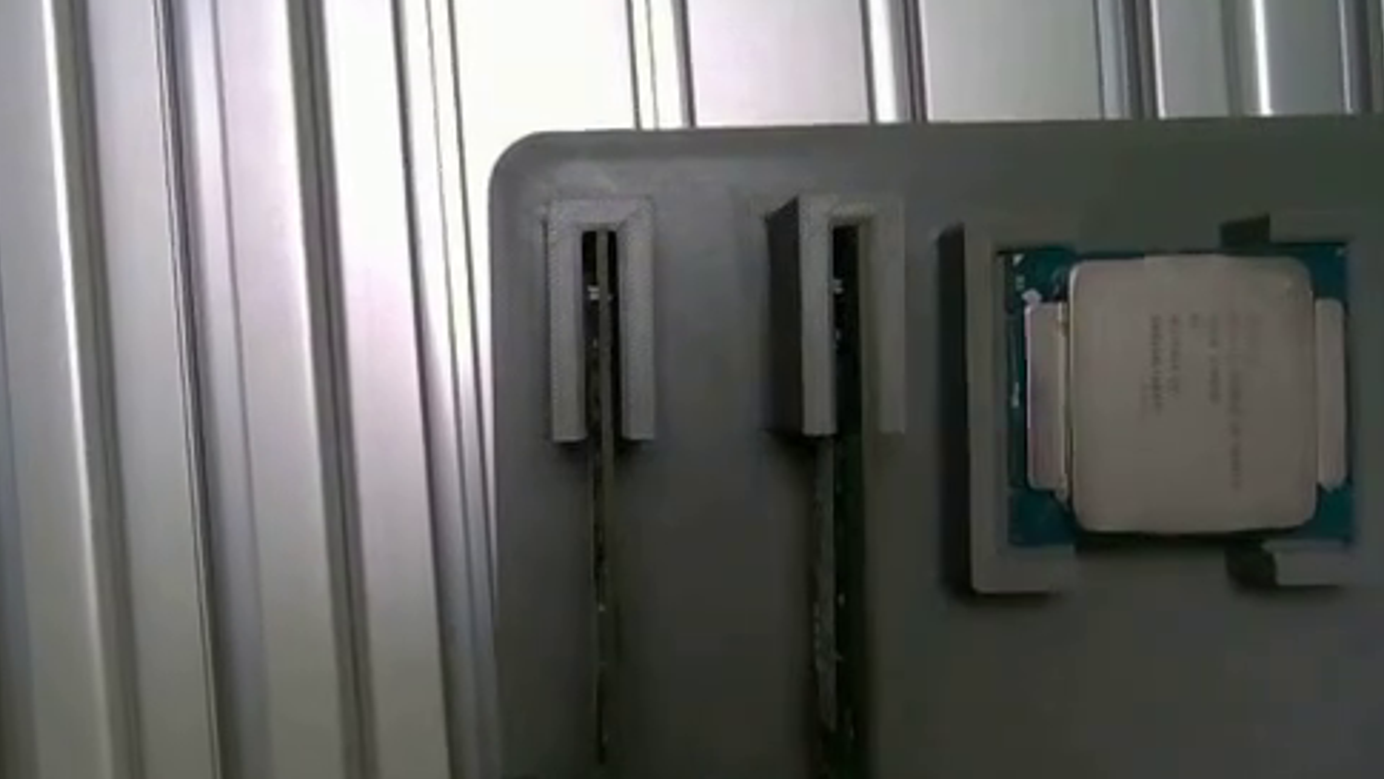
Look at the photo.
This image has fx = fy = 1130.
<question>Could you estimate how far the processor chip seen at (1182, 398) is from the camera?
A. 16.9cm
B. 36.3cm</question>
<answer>A</answer>
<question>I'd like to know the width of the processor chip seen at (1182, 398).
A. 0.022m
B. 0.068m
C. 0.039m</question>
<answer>C</answer>
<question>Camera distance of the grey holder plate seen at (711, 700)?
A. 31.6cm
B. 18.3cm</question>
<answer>B</answer>
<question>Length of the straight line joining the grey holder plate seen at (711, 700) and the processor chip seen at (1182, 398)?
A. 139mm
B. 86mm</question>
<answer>B</answer>
